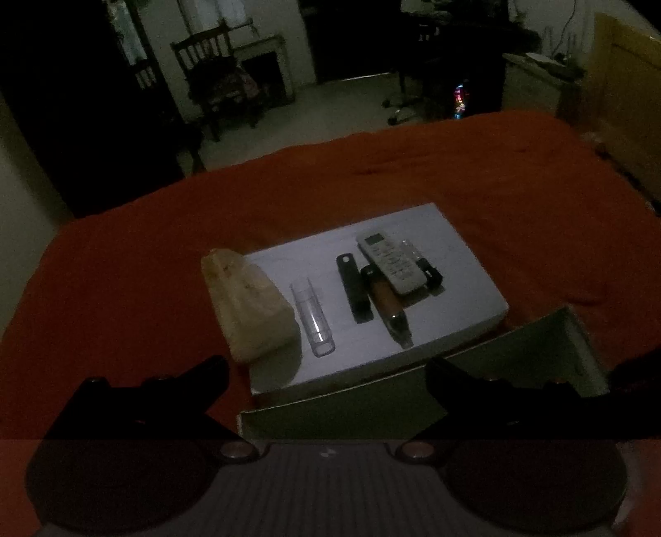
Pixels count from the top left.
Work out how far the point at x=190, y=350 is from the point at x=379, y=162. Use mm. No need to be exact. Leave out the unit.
573
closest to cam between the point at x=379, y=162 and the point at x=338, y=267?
point at x=338, y=267
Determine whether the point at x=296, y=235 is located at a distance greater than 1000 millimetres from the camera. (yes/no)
No
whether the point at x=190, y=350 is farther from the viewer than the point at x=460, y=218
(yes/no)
No
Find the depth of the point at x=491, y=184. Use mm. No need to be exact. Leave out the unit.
574
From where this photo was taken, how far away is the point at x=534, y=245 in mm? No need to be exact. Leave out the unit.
459
